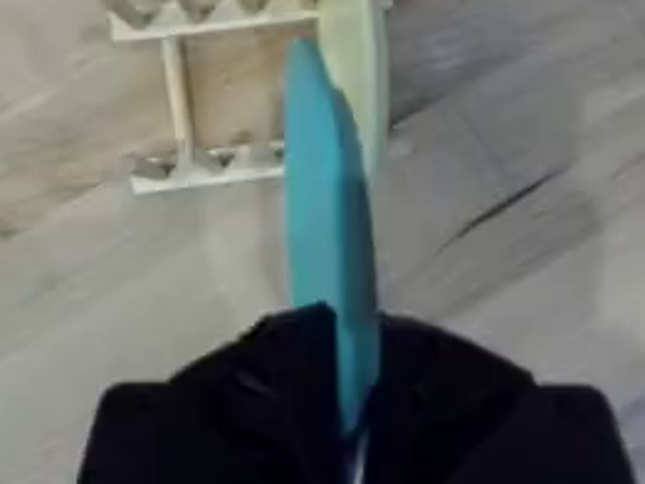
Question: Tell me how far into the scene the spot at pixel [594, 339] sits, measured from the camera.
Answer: 42.0cm

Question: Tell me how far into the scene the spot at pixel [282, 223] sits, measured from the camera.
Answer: 42.1cm

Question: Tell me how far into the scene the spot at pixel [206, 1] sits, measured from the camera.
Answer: 42.0cm

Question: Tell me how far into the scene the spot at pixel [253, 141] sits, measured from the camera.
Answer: 41.9cm

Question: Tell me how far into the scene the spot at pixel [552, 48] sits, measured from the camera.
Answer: 41.7cm

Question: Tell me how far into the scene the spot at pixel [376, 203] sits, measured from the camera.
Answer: 42.2cm

